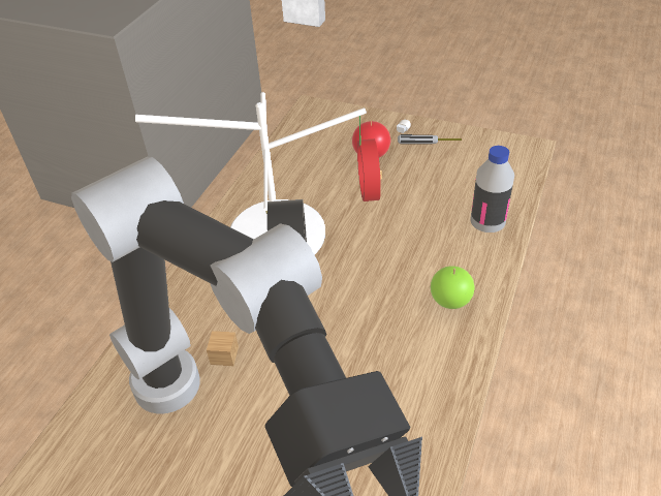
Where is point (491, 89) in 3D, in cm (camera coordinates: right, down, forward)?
(64.1, -63.3, 269.5)

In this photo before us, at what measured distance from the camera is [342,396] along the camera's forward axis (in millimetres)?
500

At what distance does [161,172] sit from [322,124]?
42.4cm

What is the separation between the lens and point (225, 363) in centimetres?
93.2

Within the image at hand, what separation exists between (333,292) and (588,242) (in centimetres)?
130.7

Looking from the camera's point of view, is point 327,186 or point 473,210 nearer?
point 473,210

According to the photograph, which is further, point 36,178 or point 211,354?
point 36,178

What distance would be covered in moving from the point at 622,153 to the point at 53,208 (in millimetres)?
1976

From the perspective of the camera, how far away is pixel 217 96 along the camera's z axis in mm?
2244

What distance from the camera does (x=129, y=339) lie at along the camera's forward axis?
79.9cm

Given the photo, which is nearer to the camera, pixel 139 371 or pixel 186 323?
pixel 139 371

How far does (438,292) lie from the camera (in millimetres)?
962

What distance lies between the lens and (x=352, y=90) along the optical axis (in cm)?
273.4

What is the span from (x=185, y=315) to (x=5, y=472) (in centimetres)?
92.6

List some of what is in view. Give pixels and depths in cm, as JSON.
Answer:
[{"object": "cube", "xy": [222, 348], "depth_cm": 91.6}, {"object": "screwdriver", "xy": [421, 138], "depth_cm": 126.8}, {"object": "bottle", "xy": [493, 191], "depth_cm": 104.1}]

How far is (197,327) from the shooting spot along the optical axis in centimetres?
98.7

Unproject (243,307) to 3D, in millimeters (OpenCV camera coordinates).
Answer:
(-71, 48, 551)

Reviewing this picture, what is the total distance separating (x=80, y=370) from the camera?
71.11 inches
